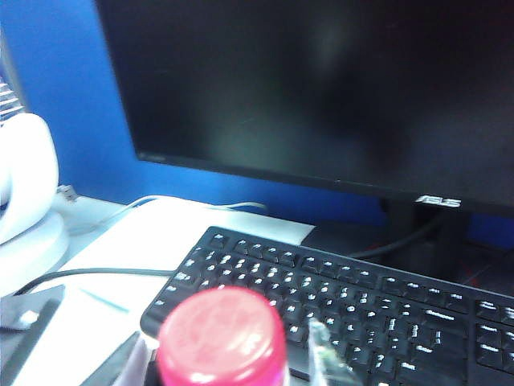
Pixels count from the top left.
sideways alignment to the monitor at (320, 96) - 51 mm to the right
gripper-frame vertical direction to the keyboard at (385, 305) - down
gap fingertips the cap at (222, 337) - 6 mm
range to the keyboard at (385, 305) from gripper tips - 285 mm
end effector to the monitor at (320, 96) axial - 226 mm
